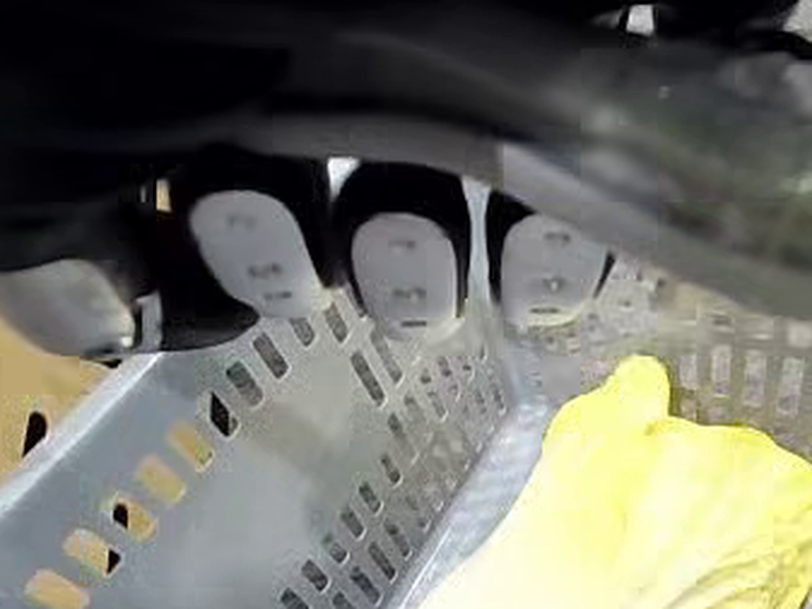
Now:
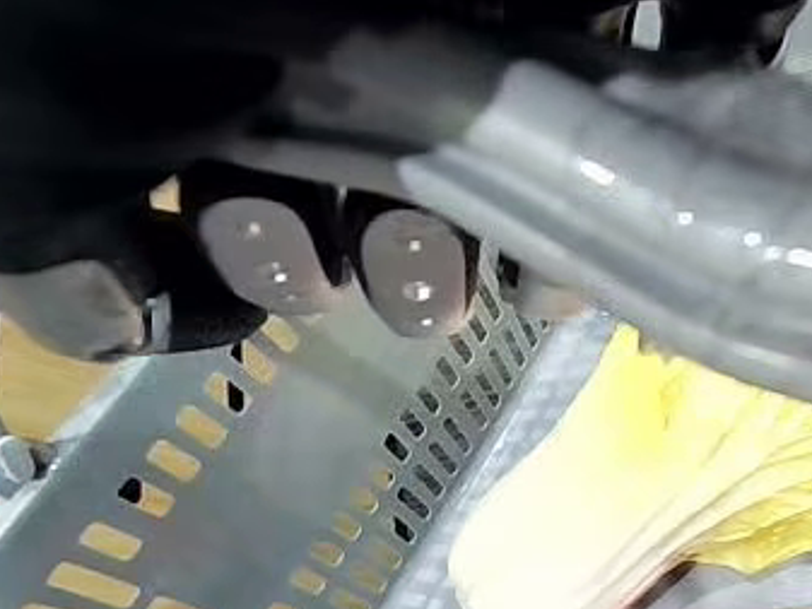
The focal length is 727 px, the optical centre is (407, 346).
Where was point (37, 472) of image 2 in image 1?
moved
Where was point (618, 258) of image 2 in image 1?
moved
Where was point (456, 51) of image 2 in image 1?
moved
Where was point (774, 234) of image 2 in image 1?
moved
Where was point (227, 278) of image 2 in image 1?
on the gripper
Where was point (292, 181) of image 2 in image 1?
on the gripper
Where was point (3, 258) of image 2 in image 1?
on the gripper
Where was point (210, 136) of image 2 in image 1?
on the gripper
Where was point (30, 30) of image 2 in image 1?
on the gripper
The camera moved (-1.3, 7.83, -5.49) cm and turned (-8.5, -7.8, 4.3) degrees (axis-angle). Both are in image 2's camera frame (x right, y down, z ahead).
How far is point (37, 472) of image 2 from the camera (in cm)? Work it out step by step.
Match in image 1: it moved, so can't triangulate
Depth ≈ 20.2 cm
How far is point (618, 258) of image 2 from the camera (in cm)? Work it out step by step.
Match in image 1: it moved, so can't triangulate
Depth ≈ 6.1 cm
